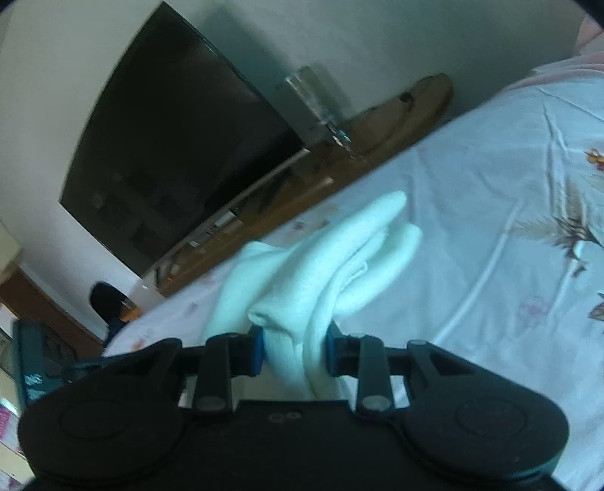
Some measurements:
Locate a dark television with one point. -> (169, 151)
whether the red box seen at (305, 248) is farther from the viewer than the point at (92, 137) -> This photo doesn't show any red box.
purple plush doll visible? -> No.
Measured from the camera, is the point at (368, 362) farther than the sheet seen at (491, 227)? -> No.
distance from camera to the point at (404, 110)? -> Roughly 686 millimeters from the viewpoint.
